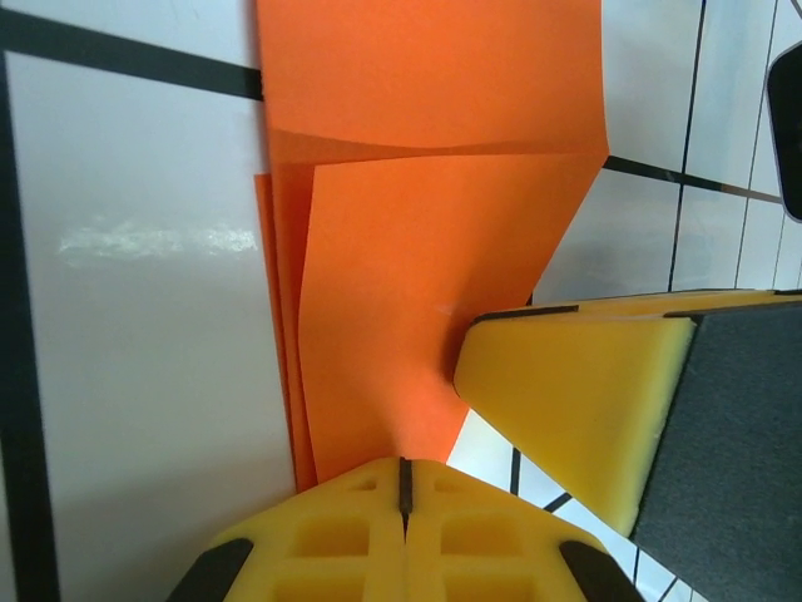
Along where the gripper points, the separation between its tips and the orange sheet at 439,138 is 2.7cm.
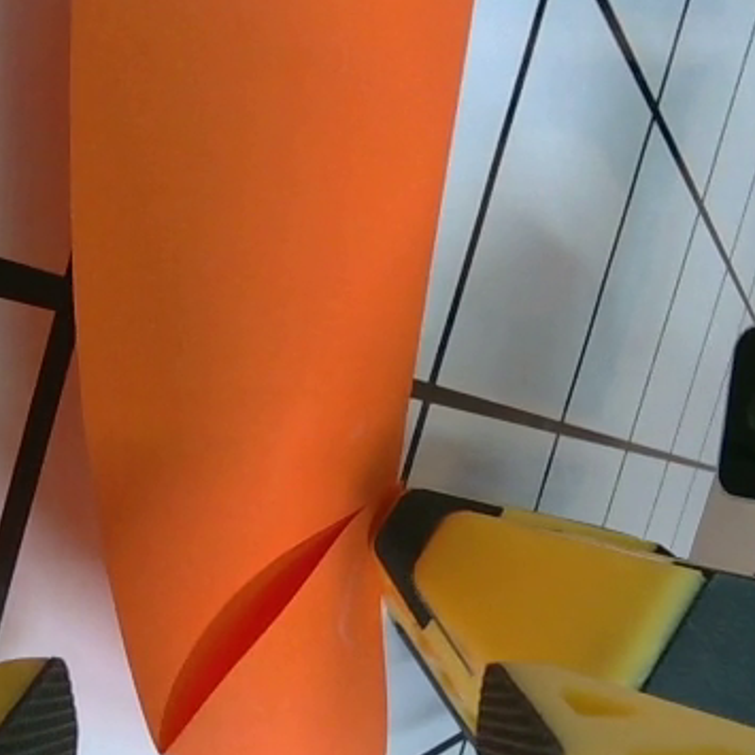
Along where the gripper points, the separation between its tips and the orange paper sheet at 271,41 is 4.0cm.
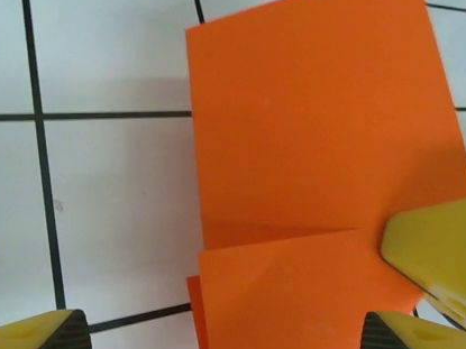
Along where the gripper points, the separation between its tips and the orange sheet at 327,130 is 8.1cm.
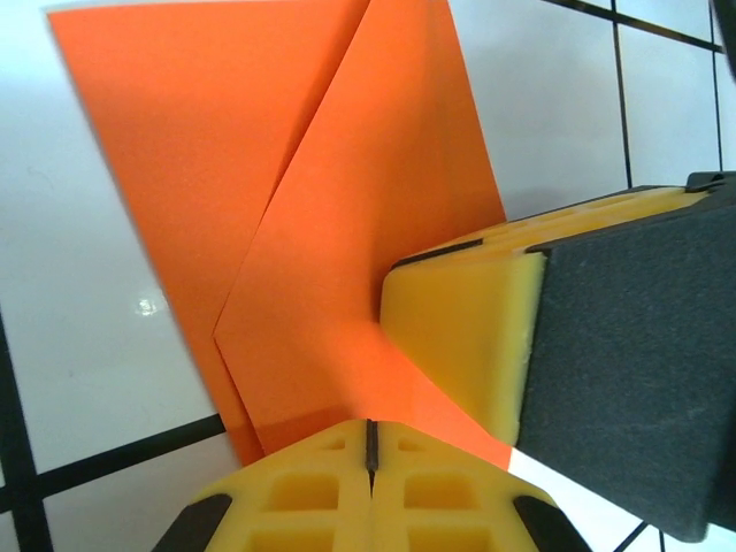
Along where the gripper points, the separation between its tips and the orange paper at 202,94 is 2.2cm.
